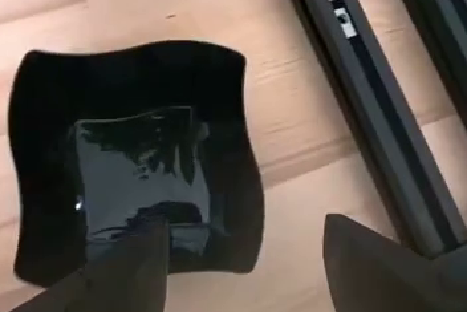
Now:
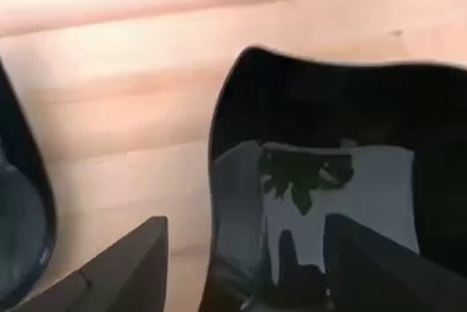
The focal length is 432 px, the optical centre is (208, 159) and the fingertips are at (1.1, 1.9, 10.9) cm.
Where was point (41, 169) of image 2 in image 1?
out of view
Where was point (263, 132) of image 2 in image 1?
[66, 115]
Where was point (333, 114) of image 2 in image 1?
[117, 90]
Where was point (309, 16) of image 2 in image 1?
[100, 13]
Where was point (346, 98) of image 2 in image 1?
[119, 77]
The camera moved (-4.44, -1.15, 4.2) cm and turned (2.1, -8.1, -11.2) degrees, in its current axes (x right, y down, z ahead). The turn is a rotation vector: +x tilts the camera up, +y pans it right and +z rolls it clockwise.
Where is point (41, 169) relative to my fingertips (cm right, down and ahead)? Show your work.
Same point in image 1: out of view, so can't triangulate
Estimated depth ≈ 13.9 cm
Right of the camera = (x − centre x) × depth ÷ focal length = (41 − 208) × 13.9 ÷ 432 = -5.4 cm
Down from the camera = (y − centre y) × depth ÷ focal length = (169 − 159) × 13.9 ÷ 432 = 0.3 cm
Offset = (right, down, depth) − fingertips = (-5.4, 0.3, 13.9) − (1.1, 1.9, 10.9) = (-6.5, -1.6, 3.0) cm
Would the fingertips close on that exact spot? no
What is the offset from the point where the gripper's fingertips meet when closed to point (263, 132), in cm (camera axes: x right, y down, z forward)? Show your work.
Same point in image 1: (66, 115)
Lens distortion: small
With the camera's turn undone = (66, 115) rotated by (-2.1, 8.1, 11.2) degrees = (140, 112)
Shift in x = 140 − 263 = -123 px
Pixels from centre = 140 − 208 = -68 px
Depth = (focal length × move right − pixels from centre × move ahead) ÷ shift = (432 × (-4.44) − (-68) × 4.2) ÷ (-123) = (-1918.08 − (-285.6)) ÷ (-123) = -1632.48 ÷ (-123) = 13.3 cm
Right of the camera = (x − centre x) × depth ÷ focal length = (263 − 208) × 13.3 ÷ 432 = 1.7 cm
Down from the camera = (y − centre y) × depth ÷ focal length = (132 − 159) × 13.3 ÷ 432 = -0.8 cm
Offset = (right, down, depth) − fingertips = (1.7, -0.8, 13.3) − (1.1, 1.9, 10.9) = (0.6, -2.7, 2.4) cm
Would the fingertips close on that exact spot? no
